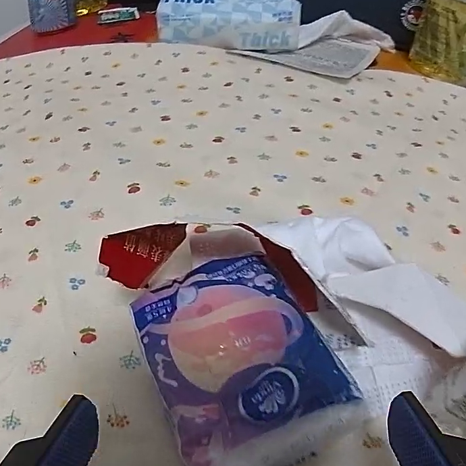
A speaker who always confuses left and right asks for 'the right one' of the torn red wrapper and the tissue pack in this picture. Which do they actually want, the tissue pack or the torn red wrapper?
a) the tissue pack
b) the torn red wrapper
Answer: b)
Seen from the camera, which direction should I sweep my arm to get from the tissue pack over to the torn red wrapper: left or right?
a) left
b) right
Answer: a)
